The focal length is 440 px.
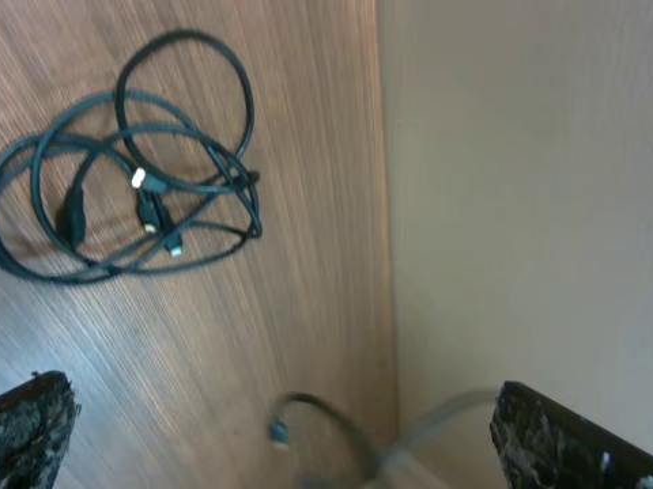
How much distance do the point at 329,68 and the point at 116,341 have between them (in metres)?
0.323

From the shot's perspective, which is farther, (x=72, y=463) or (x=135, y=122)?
(x=72, y=463)

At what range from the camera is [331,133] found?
18.51 inches

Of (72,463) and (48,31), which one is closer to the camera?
(48,31)

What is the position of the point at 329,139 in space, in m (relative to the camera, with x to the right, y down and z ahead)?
(0.003, -0.112, 0.472)

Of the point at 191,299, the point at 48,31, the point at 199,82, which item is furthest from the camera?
the point at 191,299

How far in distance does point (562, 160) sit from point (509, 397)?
38.5cm

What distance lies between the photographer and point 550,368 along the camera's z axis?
0.573 m

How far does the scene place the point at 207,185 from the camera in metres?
0.366

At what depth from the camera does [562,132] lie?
405 mm

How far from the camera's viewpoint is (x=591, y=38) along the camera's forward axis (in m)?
0.353

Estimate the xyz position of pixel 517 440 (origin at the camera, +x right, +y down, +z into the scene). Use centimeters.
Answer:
(3.8, 3.9, 9.1)

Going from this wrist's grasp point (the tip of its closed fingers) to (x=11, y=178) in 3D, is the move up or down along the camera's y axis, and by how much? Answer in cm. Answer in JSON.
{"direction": "up", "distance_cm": 7.6}

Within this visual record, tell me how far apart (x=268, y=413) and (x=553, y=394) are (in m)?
0.371

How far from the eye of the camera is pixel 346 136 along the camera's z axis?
491 mm

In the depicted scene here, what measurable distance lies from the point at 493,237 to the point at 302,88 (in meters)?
0.274

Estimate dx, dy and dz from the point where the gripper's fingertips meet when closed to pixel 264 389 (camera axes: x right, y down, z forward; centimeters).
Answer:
(-6.9, 14.8, 45.3)

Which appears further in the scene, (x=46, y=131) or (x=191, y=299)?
(x=191, y=299)

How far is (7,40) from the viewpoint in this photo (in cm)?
23.6

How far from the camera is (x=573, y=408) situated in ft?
1.918

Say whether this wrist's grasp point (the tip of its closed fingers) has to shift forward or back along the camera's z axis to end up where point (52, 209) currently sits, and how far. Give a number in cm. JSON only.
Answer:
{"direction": "forward", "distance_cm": 19.2}

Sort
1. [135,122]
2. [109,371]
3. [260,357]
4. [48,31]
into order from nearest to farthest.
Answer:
[48,31] → [135,122] → [109,371] → [260,357]

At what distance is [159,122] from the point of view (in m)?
0.323

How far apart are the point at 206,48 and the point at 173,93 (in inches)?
1.70

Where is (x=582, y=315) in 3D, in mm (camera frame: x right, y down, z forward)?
(275, 77, 497)

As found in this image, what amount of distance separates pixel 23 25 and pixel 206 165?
0.521 ft

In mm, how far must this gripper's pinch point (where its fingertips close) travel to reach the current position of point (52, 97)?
267
